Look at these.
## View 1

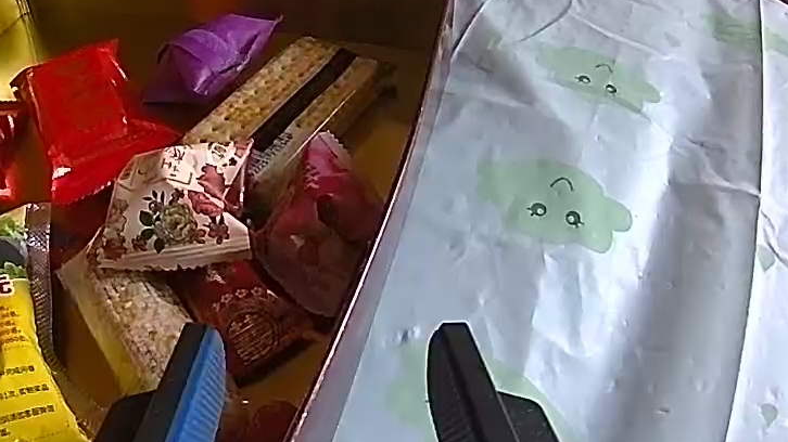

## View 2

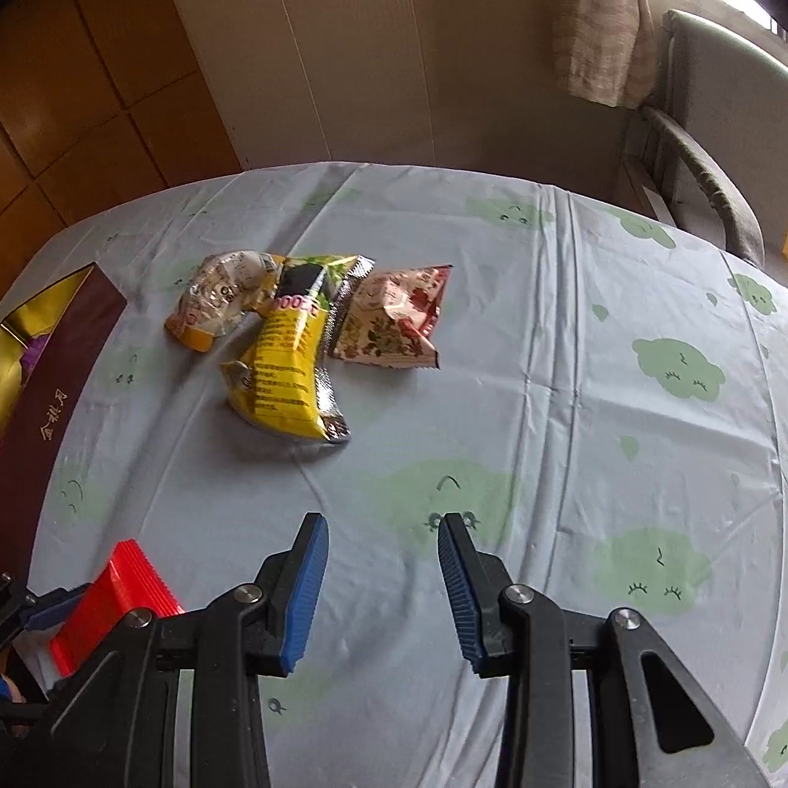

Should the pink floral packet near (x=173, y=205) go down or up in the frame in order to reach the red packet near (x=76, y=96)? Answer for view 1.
up
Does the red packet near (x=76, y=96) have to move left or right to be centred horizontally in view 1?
right
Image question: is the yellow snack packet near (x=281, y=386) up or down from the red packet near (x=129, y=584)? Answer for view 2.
up
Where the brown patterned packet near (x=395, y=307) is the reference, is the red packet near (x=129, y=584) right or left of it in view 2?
left
